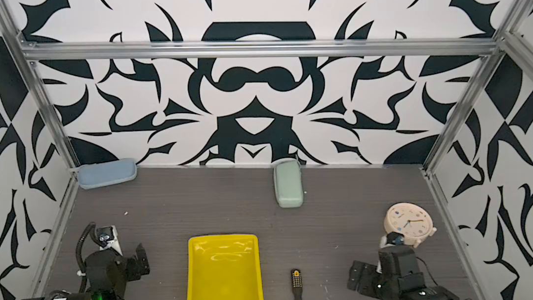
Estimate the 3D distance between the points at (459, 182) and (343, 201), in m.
0.355
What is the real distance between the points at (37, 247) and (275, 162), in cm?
77.8
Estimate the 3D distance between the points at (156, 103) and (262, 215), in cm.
45.6
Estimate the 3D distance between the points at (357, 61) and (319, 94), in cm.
13.2
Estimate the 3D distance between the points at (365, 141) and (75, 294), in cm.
99.1
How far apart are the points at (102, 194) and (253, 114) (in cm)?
54.3
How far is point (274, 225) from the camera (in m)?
1.093
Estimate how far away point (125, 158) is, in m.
1.253
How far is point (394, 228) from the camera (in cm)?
104.0
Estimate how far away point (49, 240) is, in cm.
112.1
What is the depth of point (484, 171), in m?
1.016
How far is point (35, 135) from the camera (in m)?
1.061
